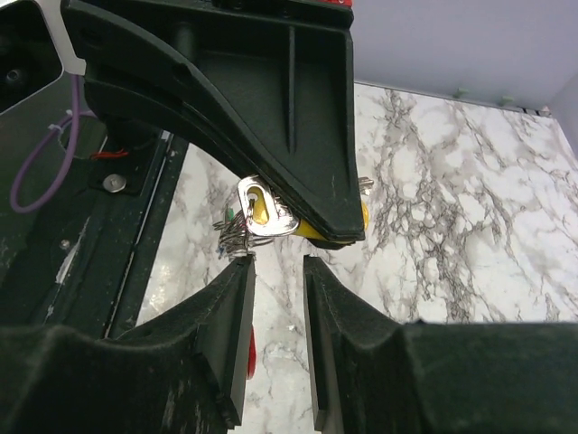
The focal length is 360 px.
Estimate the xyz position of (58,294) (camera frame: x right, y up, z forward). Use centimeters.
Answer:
(-26.6, -8.5, 39.9)

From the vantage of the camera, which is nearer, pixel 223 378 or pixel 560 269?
pixel 223 378

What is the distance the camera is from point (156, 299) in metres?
0.413

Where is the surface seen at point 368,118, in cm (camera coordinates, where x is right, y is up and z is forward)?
(13.7, 18.1, 63.7)

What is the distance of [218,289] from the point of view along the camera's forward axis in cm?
10.3

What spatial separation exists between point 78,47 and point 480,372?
0.486ft

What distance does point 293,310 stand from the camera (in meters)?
0.430

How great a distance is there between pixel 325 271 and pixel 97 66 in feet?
0.384

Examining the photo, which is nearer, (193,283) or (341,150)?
(341,150)

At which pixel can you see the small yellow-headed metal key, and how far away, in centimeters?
[264, 212], 12.7 centimeters

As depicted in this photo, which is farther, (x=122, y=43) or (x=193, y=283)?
(x=193, y=283)

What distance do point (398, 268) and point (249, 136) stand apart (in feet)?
1.334

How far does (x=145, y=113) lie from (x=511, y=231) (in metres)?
0.572

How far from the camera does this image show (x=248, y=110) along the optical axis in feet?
0.421

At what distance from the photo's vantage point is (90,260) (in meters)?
0.426

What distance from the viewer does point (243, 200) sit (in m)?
0.126

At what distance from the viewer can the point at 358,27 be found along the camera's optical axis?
0.654 metres

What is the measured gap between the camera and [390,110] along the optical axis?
0.659m
